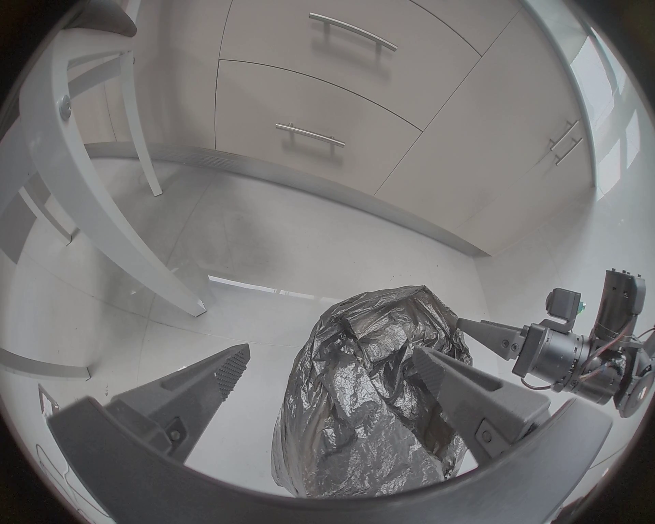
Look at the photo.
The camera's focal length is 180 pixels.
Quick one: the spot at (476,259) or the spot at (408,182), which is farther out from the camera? The farther one is the spot at (476,259).
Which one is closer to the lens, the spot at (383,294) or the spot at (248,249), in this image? the spot at (383,294)
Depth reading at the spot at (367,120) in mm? Approximately 310mm.
